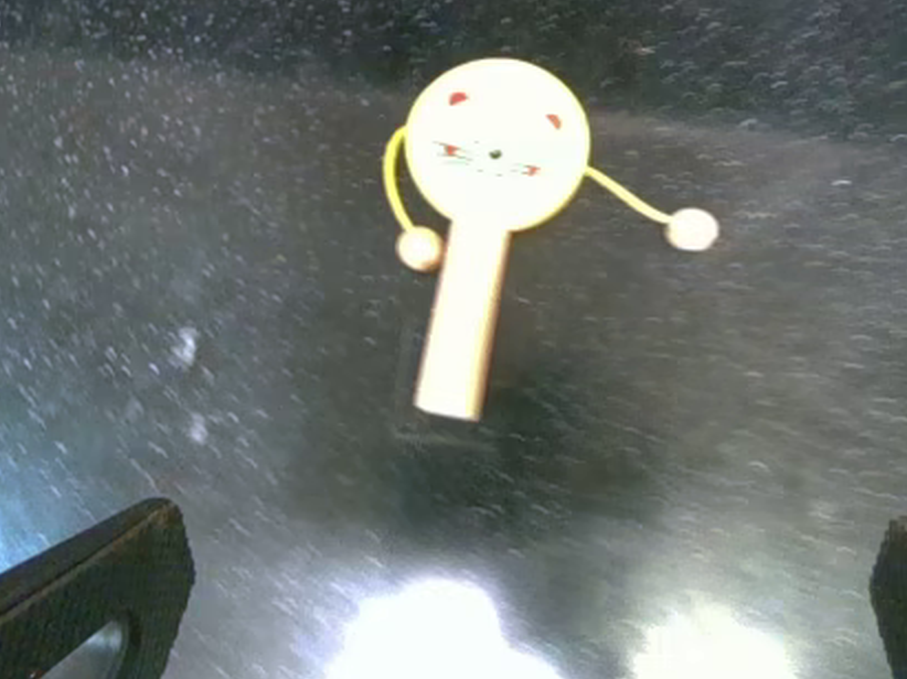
Which way should I jog the tool to line it up with the rattle drum seen at x=488, y=225, left or right? Answer: left
Quick sanity check: is the dangling bead seen at x=689, y=228 closer than 10 inches to the end effector tips? Reply YES or NO. Answer: YES
if the hand moves 6 inches straight ahead, does it still fall short of the rattle drum seen at x=488, y=225
Reply YES or NO. Answer: NO
